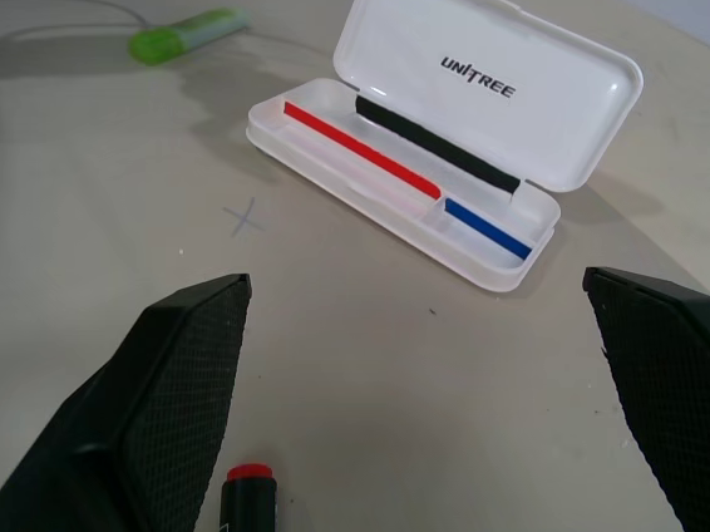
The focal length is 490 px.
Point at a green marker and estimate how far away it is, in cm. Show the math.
Position in the image: (158, 45)
Edges: (183, 20), (192, 49)
Size in pixels = sqrt((192 - 183)**2 + (49 - 20)**2) = 30 px
Actual size ~ 2.4 cm
Depth = focal length * actual size / size in pixels = 490 * 2.4 / 30 = 39.2 cm
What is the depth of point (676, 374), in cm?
7.2
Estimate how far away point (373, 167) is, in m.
0.325
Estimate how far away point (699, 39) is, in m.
0.637
